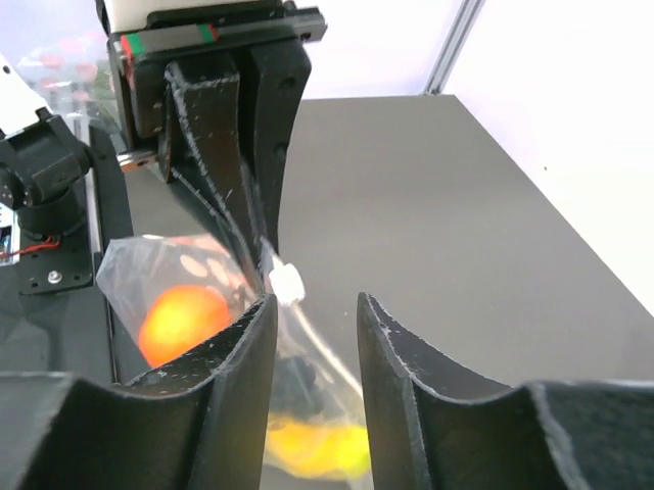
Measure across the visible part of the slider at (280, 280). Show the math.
Physical size ≈ 1.3 cm
Opposite edges: (271, 285), (297, 272)
Apparent size = √((297 - 271)² + (285 - 272)²) = 29 px
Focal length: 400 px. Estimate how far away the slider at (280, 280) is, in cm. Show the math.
Depth = focal length × physical size / apparent size = 400 × 1.3 / 29 = 17.9 cm
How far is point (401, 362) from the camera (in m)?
0.084
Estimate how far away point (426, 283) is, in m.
0.560
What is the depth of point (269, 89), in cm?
14.8
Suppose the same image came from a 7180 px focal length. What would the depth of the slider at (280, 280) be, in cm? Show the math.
Depth = focal length × physical size / apparent size = 7180 × 1.3 / 29 = 321.9 cm
